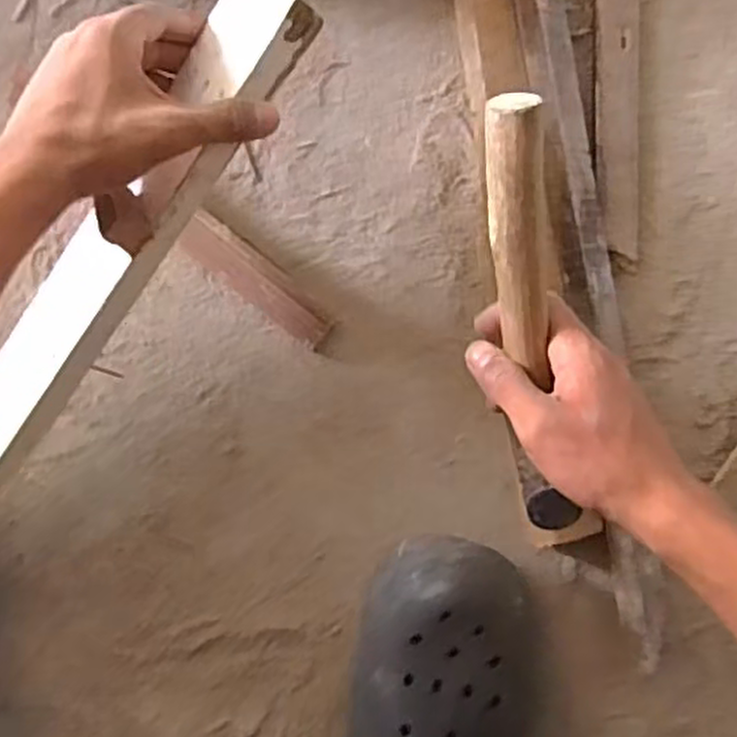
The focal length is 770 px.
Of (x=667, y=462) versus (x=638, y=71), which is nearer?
(x=667, y=462)

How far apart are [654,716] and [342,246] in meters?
0.395

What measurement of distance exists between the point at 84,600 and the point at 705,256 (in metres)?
0.496

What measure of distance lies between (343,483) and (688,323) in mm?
268

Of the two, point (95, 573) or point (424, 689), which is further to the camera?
point (95, 573)

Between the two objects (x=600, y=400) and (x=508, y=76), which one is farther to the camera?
(x=508, y=76)

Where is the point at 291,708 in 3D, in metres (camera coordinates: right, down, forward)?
(-0.052, 0.233, 0.554)

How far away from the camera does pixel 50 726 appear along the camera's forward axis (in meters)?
0.558

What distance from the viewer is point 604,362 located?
0.383 m

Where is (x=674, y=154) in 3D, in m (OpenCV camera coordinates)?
(0.218, -0.153, 0.536)

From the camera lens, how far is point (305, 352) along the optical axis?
1.791ft

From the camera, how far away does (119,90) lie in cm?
36.9

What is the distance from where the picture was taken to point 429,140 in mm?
541

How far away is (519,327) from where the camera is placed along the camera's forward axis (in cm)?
39.3

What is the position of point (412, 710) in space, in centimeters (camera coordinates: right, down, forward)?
(2.8, 20.5, 48.4)

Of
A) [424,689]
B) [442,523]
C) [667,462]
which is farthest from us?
[442,523]

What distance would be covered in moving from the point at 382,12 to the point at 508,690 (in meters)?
0.468

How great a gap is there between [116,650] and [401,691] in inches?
8.07

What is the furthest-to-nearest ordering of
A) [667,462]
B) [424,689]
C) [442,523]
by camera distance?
1. [442,523]
2. [424,689]
3. [667,462]

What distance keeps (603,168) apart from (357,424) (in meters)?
0.249

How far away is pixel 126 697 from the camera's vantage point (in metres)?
0.555

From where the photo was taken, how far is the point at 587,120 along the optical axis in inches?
21.01

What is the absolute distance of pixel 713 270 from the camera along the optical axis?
53.8 cm
